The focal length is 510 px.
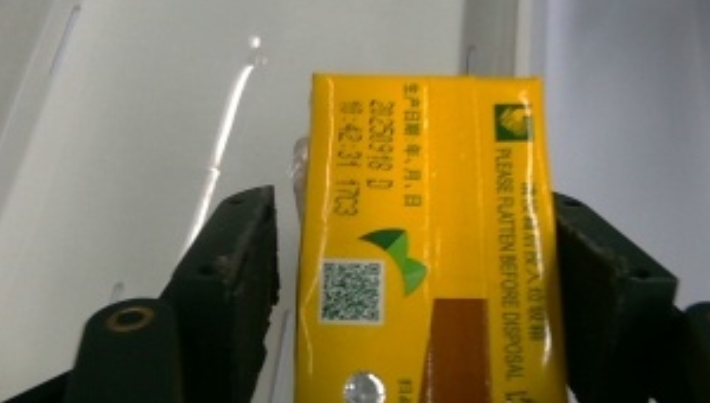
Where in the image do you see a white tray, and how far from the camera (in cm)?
(88, 88), 21.2 cm

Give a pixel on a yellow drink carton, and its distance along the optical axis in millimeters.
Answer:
(424, 278), 84 millimeters

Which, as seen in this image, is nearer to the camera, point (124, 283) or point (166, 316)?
point (166, 316)

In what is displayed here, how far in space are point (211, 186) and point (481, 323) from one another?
0.458 ft

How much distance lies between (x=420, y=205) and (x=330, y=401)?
0.035 m

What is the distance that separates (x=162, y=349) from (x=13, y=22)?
0.660ft

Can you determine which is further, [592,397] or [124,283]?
[124,283]

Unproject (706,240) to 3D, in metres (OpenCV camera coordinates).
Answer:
(0.126, 0.014, 0.184)

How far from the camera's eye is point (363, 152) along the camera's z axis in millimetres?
89

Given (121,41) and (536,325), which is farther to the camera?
(121,41)

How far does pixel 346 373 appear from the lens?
80 mm

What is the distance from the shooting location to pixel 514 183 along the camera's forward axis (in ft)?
0.291

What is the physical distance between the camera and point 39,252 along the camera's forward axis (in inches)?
7.54

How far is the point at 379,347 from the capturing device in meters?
0.081

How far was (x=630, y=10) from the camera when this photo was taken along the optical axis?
0.700 feet

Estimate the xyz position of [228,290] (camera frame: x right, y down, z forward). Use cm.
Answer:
(-1.8, 1.2, 7.1)

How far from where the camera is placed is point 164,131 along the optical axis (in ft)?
0.672

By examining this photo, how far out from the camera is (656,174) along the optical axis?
19.2 centimetres

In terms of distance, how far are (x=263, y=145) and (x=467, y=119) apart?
12.4cm
